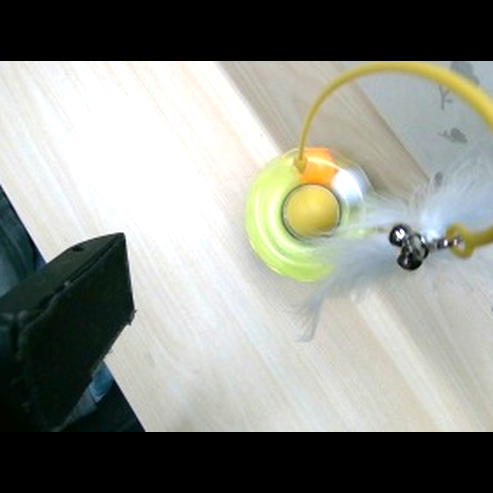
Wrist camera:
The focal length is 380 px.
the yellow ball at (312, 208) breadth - 3 cm
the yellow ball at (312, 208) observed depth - 23 cm
